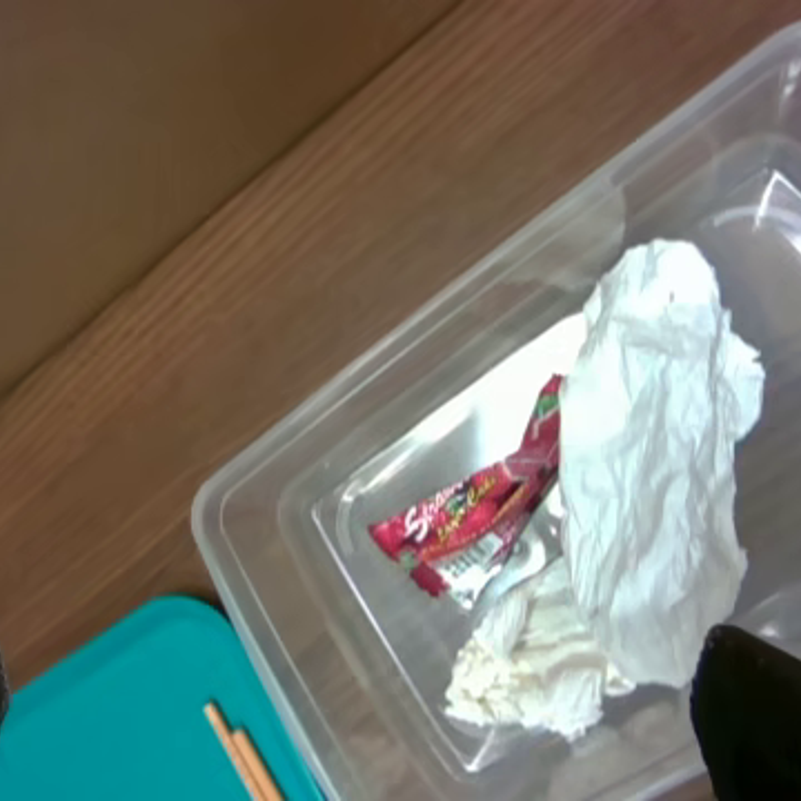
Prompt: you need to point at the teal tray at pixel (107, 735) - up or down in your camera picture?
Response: Down.

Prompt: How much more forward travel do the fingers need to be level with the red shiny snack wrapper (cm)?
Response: 20.4cm.

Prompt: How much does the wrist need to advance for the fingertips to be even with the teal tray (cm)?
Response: 24.1cm.

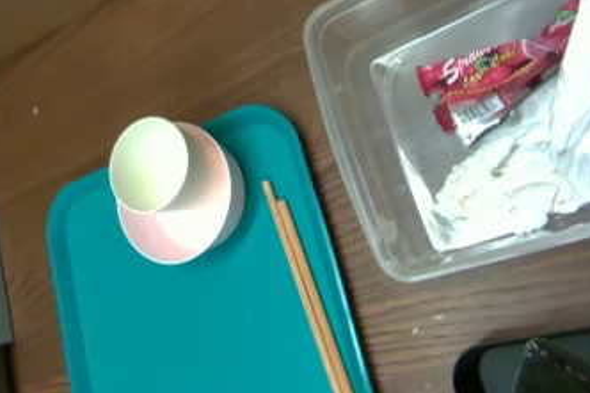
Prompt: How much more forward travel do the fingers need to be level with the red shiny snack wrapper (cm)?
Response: 29.5cm.

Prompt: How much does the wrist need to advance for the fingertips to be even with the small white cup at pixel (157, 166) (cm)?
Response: 33.9cm.

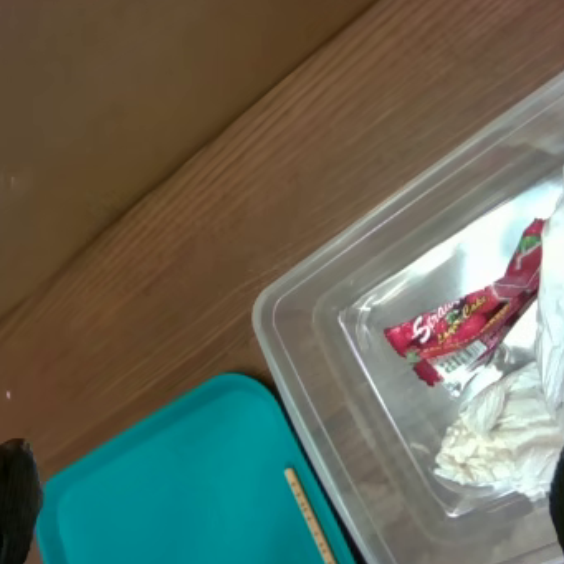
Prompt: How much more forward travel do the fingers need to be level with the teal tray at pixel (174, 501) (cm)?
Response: 26.3cm.

